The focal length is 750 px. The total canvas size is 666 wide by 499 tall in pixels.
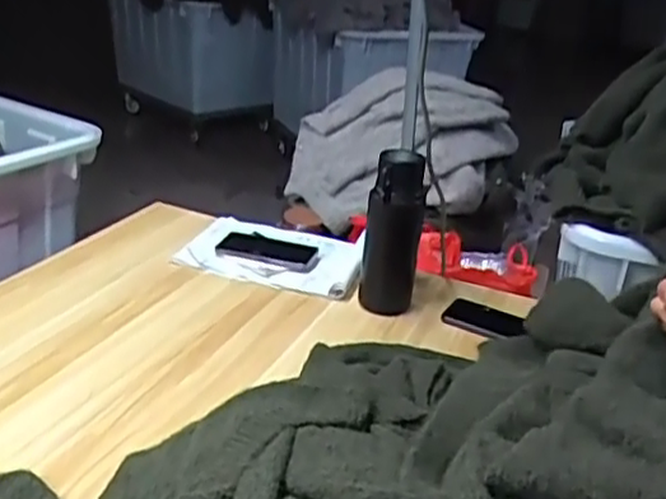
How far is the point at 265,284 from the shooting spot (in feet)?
3.83

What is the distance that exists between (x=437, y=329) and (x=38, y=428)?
0.54 metres

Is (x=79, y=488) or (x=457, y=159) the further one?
(x=457, y=159)

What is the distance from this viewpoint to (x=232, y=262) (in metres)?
1.22

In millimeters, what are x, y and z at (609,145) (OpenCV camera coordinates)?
(459, -172, 1231)

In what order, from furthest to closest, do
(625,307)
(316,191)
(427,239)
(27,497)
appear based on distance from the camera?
(316,191)
(427,239)
(625,307)
(27,497)

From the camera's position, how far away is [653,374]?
0.72m

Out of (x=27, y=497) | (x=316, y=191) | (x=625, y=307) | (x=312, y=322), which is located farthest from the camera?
(x=316, y=191)

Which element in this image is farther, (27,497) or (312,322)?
(312,322)

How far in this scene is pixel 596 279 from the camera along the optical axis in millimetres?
1113

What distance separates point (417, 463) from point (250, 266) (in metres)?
0.58

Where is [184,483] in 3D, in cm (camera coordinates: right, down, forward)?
(-13.1, 20.6, 66.8)

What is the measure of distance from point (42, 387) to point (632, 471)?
64.8 centimetres

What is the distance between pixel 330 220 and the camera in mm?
1490

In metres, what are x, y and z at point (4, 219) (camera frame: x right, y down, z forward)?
(-0.638, -0.058, 1.481)

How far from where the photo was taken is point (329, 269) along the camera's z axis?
1216mm

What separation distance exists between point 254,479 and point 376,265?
52.2 cm

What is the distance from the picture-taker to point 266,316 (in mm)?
1102

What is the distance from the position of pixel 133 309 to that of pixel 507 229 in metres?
0.69

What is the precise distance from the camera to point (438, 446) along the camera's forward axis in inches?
29.53

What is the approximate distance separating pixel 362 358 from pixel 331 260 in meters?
0.35

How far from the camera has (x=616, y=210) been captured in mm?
1104
